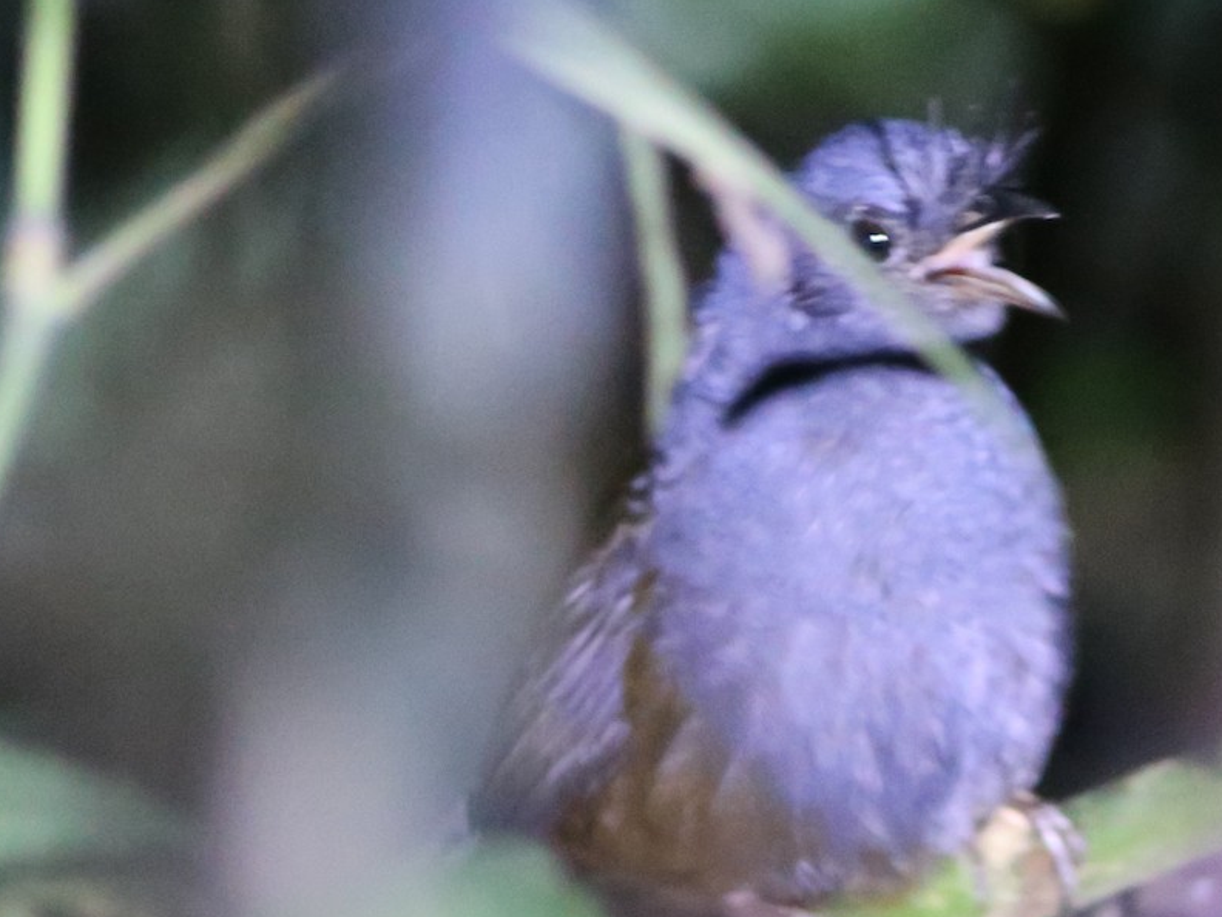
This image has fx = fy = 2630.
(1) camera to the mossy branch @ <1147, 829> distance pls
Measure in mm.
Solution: 296 millimetres
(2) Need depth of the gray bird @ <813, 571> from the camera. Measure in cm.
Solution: 33.0 centimetres
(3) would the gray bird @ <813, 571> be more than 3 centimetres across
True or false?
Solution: True
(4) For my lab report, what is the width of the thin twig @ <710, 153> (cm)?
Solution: 0.6 centimetres
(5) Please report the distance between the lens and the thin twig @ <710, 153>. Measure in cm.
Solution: 27.3 centimetres
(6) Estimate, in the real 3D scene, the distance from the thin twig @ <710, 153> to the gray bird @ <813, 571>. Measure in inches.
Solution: 2.9 inches
